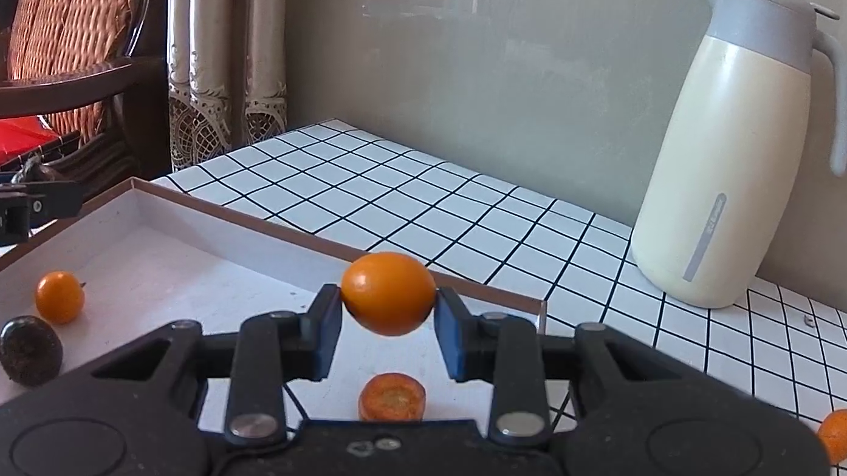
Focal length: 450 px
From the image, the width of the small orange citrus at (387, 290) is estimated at 2.9 centimeters.
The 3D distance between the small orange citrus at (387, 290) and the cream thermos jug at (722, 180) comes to 29.8 centimeters.
